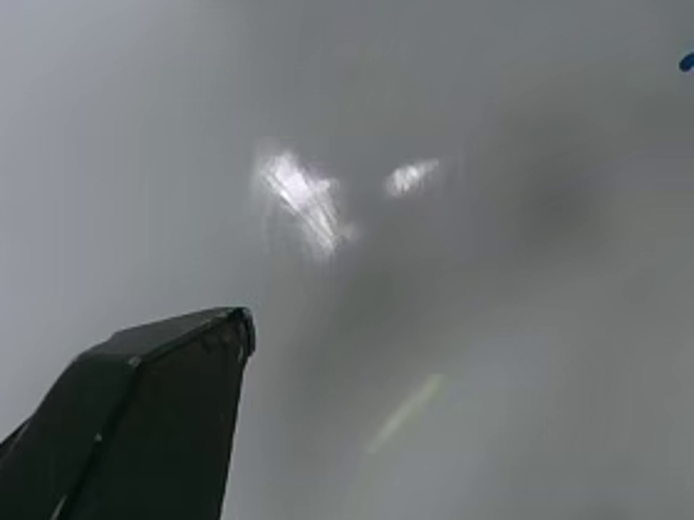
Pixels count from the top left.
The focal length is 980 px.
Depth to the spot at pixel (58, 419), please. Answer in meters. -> 0.074m
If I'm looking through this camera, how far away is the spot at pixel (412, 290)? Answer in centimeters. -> 17.9cm
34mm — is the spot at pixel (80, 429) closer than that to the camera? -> no
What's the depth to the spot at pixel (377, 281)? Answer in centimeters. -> 17.9cm
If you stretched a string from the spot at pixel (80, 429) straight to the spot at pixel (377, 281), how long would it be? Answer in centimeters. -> 10.9cm
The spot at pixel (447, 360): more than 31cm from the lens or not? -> no
